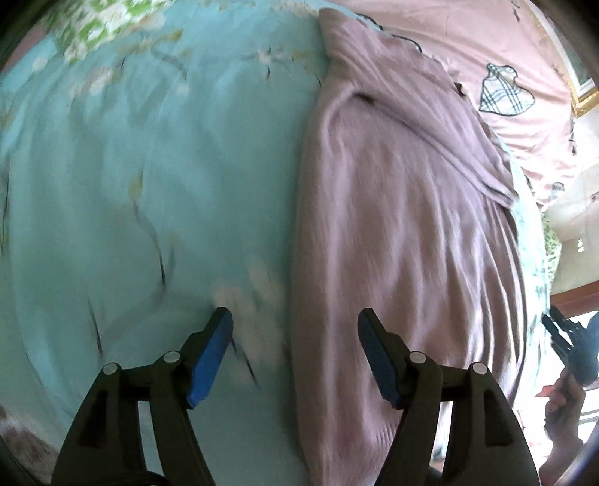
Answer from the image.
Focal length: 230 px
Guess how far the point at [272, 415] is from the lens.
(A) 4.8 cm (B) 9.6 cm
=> B
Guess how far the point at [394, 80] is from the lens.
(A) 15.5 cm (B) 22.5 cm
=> B
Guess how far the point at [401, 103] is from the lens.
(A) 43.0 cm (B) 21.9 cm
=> B
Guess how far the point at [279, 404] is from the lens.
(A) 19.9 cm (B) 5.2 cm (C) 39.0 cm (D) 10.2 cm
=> D
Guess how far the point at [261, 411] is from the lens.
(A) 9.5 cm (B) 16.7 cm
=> A
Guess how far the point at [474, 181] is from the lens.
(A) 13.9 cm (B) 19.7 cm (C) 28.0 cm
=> C
